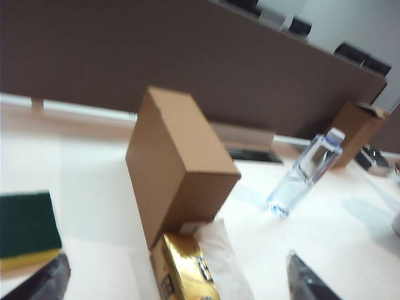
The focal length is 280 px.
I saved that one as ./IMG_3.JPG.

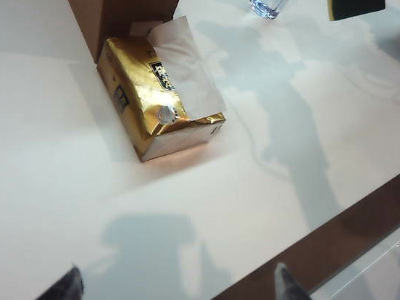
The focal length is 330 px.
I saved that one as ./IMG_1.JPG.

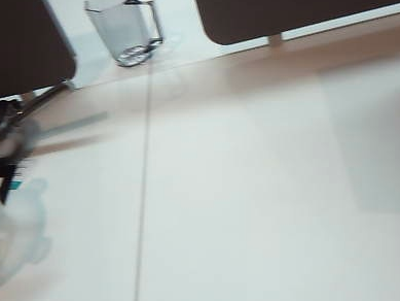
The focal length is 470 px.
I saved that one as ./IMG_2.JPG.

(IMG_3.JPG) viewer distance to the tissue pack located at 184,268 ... 37.8 cm
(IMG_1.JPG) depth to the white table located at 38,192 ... 32.6 cm
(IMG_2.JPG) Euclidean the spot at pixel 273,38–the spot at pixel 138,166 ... 29.3 cm
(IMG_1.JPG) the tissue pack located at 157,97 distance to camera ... 35.5 cm
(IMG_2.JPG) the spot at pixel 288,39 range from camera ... 72.3 cm
